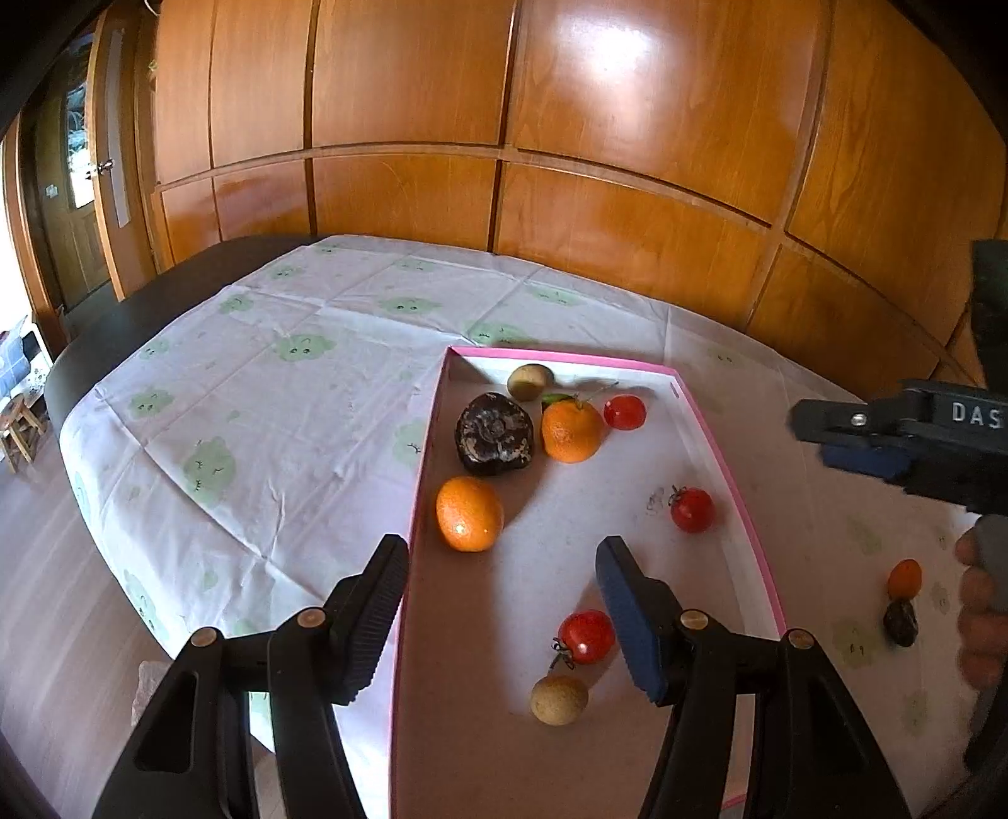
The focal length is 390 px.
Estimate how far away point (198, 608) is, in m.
0.15
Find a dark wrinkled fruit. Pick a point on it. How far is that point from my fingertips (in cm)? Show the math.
Where the fingertips would meet: at (500, 539), depth ≈ 13.1 cm
Dark wrinkled fruit: at (495, 436), depth ≈ 22.9 cm
Forward = object depth - fingertip depth = 22.9 - 13.1 = 9.8 cm
Right of the fingertips ≈ -0.3 cm
Down from the fingertips ≈ -3.6 cm
Distance = √(forward² + right² + down²) = √(9.8² + (-0.3)² + (-3.6)²) = 10.4 cm
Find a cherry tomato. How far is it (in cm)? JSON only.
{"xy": [691, 504], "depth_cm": 20.9}
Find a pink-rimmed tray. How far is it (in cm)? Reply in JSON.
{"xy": [481, 618], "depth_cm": 17.6}
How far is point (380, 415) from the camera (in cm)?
27.3
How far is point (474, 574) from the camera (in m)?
0.19
